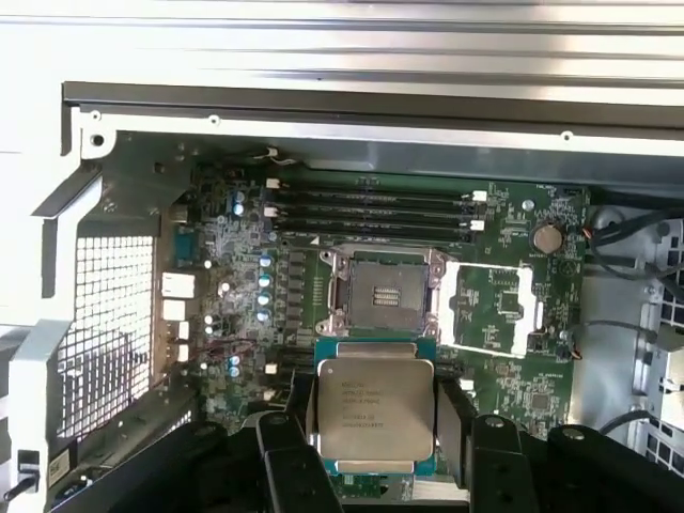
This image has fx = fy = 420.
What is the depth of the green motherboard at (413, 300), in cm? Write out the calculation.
True span ≈ 28.2 cm
Endpoints: (208, 294), (578, 305)
Apparent span = √((578 - 208)² + (305 - 294)²) = 370 px
Depth = focal length · true span / apparent span = 420 · 28.2 / 370 = 32.0 cm
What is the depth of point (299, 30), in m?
0.161
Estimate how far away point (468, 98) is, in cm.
16.0
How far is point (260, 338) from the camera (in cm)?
32.8
